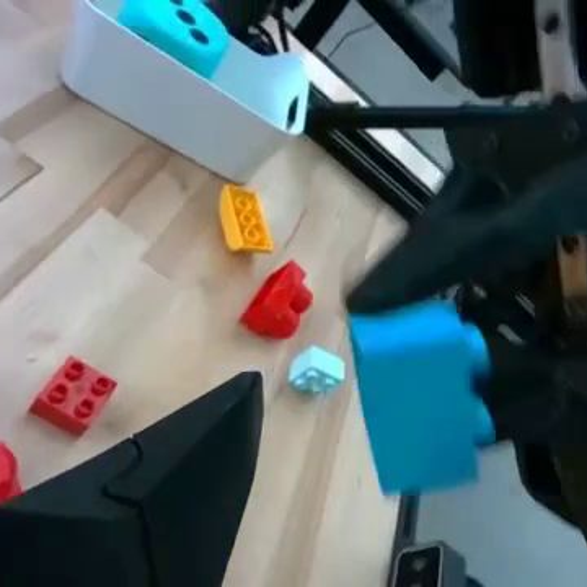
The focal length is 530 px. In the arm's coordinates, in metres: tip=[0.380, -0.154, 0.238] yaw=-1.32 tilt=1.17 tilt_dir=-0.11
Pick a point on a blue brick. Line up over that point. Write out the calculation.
Blue brick: pixel (421, 392)
Spot straight below the gripper: (405, 390)
Error right in the picture ≈ -0.005 m (as if seen from straight overhead; perspective puts the point's pixel right of the landing spot)
Error up in the picture ≈ -0.006 m
Picture right, in the arm's axes = (cos(yaw), sin(yaw)) = (cos(-1.32), sin(-1.32)) = (0.248, -0.969)
Picture up, in the arm's axes = (-sin(yaw), cos(yaw)) = (0.969, 0.248)
Move = error right * picture right + error up * picture up = -0.005 * (0.248, -0.969) + (-0.006) * (0.969, 0.248) = (-0.007, 0.003) m
Target = tip + move = (0.380, -0.154) + (-0.007, 0.003) = (0.373, -0.151) m
Length of the move = sqrt((-0.007)^2 + 0.003^2) = 0.008 m
Lined up to begin with (within 0.02 m)? 0.008 < 0.02, so yes
